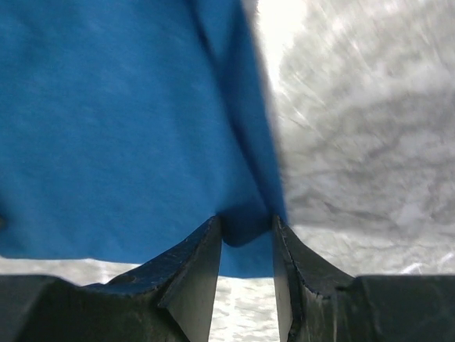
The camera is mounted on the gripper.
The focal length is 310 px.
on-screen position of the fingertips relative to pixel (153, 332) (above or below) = above
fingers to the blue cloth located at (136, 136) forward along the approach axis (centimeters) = 3.3
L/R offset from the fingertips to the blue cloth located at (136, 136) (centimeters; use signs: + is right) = -5.4
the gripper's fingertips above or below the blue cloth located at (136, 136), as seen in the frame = below
